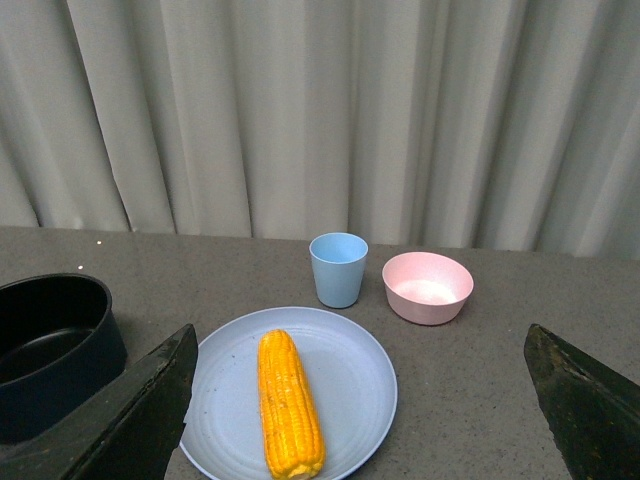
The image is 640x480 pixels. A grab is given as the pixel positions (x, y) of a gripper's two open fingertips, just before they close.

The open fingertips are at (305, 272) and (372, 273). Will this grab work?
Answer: Yes

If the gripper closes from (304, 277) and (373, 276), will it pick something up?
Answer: Yes

